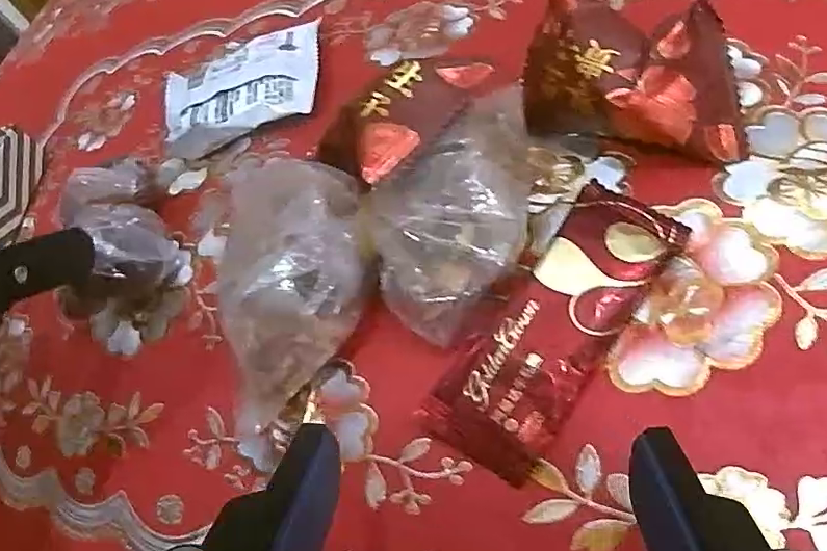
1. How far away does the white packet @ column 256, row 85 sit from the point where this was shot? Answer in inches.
Approx. 9.9 inches
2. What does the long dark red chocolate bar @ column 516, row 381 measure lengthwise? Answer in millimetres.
Approx. 85 millimetres
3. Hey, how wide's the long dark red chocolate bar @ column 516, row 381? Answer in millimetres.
Approx. 31 millimetres
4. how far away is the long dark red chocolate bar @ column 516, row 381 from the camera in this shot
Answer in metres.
Approx. 0.165 metres
